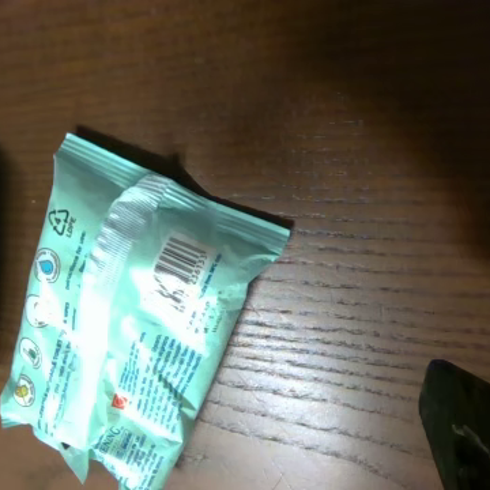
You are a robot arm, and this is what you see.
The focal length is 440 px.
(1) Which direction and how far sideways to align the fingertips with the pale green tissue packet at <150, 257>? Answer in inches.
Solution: left 0.5 inches
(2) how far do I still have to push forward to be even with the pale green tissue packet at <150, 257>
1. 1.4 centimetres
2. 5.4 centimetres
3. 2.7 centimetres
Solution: 2
